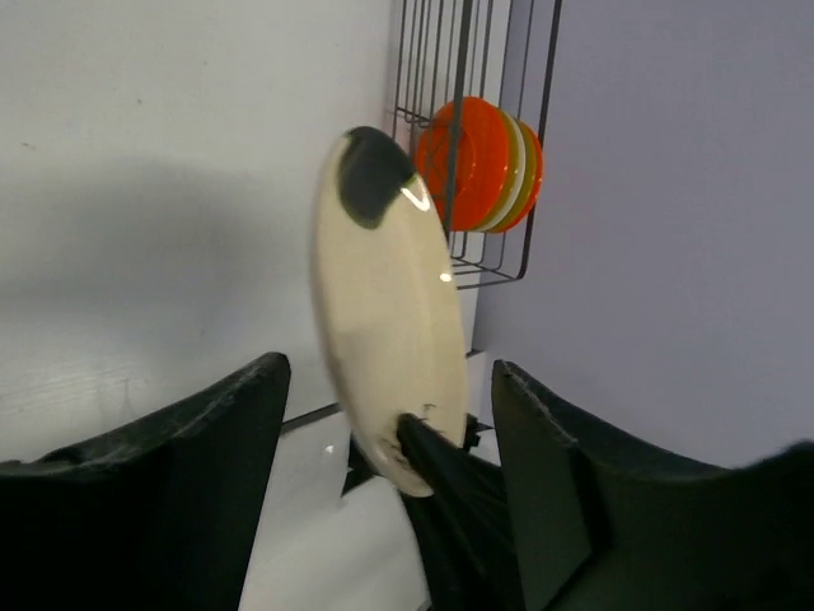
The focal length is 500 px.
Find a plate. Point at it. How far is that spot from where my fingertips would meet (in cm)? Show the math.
Where the fingertips would meet: at (386, 366), depth ≈ 14.9 cm
Plate: at (383, 283), depth ≈ 22.3 cm
Ahead = object depth − fingertip depth = 22.3 − 14.9 = 7.4 cm
Right of the fingertips ≈ -0.4 cm
Down from the fingertips ≈ -2.9 cm
Straight-line distance = √(ahead² + right² + down²) = √(7.4² + (-0.4)² + (-2.9)²) = 8.0 cm
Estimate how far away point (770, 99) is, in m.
0.660
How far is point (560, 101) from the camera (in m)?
0.801
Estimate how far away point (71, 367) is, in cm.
33.0
